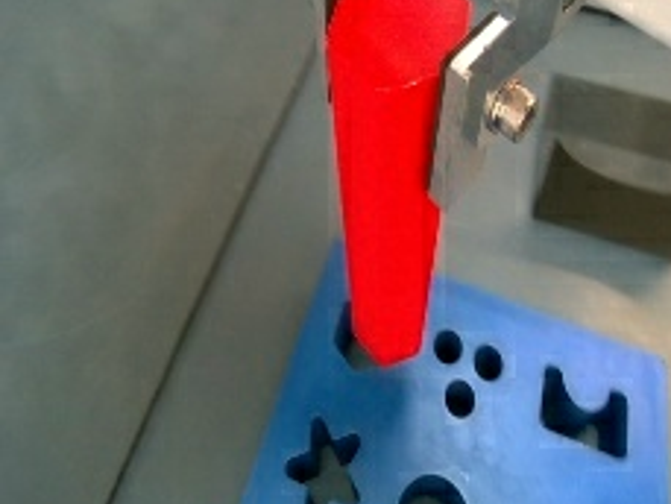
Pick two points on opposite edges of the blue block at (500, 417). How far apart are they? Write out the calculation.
Actual size ~ 24.0 cm
Edges: (273, 417), (666, 417)
Size in the image = 666 - 273 = 393 px
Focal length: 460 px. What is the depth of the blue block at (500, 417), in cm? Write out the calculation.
Depth = focal length * actual size / size in the image = 460 * 24.0 / 393 = 28.1 cm
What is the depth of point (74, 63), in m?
0.317
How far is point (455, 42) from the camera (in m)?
0.119
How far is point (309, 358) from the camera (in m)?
0.303
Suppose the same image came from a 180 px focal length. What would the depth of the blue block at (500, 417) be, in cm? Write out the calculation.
Depth = focal length * actual size / size in the image = 180 * 24.0 / 393 = 11.0 cm
